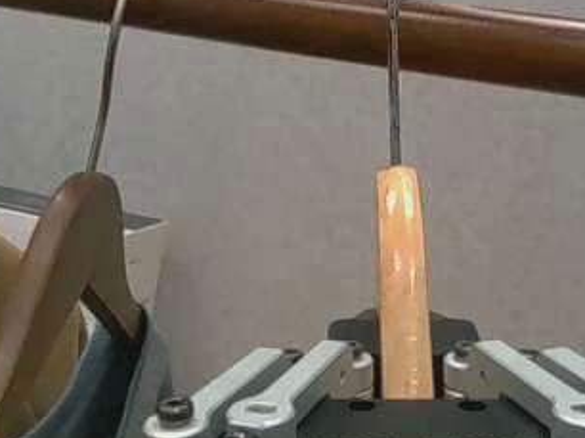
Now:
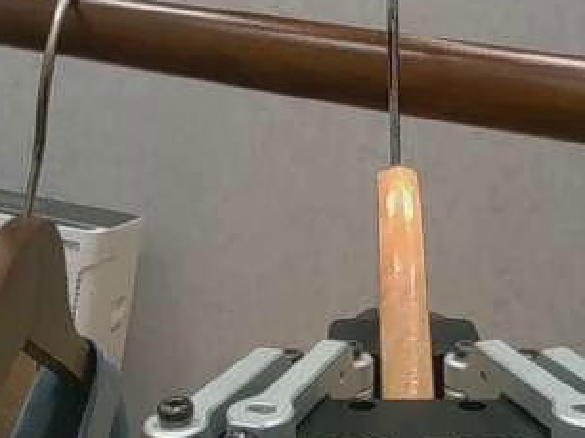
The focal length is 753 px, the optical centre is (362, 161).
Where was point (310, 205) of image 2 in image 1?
[331, 213]
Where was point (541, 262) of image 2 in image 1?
[560, 274]
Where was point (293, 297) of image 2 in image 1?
[313, 304]
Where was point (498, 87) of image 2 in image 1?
[520, 48]
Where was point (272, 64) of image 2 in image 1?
[317, 31]
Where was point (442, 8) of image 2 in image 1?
hidden
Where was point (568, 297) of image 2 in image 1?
out of view
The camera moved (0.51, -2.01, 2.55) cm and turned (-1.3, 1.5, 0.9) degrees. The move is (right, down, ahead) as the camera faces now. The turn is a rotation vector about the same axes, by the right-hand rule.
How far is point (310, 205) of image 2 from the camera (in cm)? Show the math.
Match in image 1: (331, 213)
Lens distortion: small
Corrected for the turn = (331, 213) rotated by (1.3, -1.5, -0.9) degrees = (312, 197)
Parallax in y = 197 - 205 = -8 px, too small to triangulate
Estimated depth ≈ 197.0 cm
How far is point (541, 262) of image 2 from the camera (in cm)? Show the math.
Match in image 1: (560, 274)
Lens distortion: small
Corrected for the turn = (560, 274) rotated by (1.3, -1.5, -0.9) degrees = (540, 253)
Parallax in y = 253 - 262 = -9 px, too small to triangulate
Estimated depth ≈ 189.3 cm
